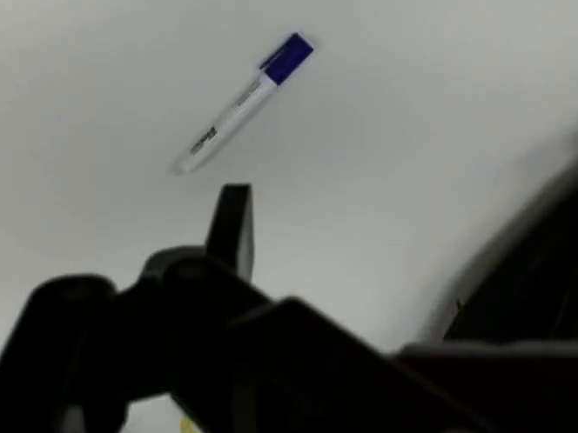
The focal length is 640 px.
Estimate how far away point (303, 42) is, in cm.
46.9
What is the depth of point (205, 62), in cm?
46.6
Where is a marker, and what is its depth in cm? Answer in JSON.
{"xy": [294, 49], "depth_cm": 46.8}
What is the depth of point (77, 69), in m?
0.448
